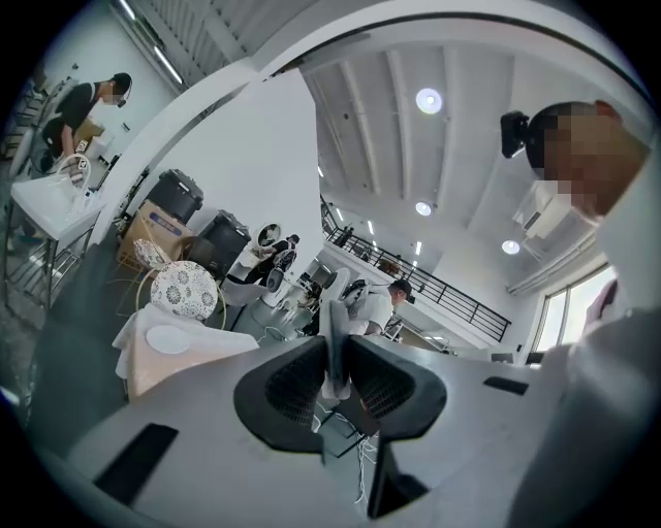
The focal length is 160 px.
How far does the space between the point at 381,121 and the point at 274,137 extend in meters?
4.017

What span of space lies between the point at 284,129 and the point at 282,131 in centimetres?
5.9

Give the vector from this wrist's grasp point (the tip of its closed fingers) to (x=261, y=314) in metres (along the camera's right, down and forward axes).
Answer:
(-1.389, 0.956, 2.701)

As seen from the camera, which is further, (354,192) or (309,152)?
(354,192)

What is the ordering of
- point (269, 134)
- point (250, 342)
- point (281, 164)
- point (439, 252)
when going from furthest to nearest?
point (439, 252) → point (281, 164) → point (269, 134) → point (250, 342)

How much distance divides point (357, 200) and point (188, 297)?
7813 mm

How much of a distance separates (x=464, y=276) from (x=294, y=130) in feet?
21.893

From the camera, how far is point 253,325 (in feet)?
7.379

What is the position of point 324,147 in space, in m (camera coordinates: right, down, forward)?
(-0.360, -5.260, 6.206)

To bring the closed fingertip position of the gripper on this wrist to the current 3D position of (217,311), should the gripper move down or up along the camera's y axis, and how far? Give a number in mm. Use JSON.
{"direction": "down", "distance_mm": 595}

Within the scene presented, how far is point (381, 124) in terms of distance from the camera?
402.6 centimetres

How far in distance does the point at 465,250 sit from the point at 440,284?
1.890 metres

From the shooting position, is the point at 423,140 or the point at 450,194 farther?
the point at 450,194

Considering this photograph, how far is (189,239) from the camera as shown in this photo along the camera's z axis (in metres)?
1.305

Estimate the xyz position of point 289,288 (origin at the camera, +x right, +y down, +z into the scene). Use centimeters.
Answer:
(-104.8, 63.1, 370.3)

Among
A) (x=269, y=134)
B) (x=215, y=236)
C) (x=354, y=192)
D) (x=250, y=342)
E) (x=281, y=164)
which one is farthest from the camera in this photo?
(x=354, y=192)

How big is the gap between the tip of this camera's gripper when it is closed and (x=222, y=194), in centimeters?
285.7

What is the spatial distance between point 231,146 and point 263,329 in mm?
2951

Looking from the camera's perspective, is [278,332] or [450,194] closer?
[278,332]

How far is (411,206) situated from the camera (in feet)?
20.581

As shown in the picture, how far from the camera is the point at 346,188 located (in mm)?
7892

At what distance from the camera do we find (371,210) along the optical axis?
23.311 feet

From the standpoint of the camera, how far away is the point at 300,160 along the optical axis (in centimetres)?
271.1

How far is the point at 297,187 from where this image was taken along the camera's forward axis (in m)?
3.007

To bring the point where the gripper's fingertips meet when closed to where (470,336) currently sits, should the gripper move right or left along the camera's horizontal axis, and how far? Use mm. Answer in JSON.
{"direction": "right", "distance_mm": 4292}

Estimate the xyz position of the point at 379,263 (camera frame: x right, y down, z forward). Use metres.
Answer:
(1.929, 0.042, 6.274)

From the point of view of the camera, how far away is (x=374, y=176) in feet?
19.988
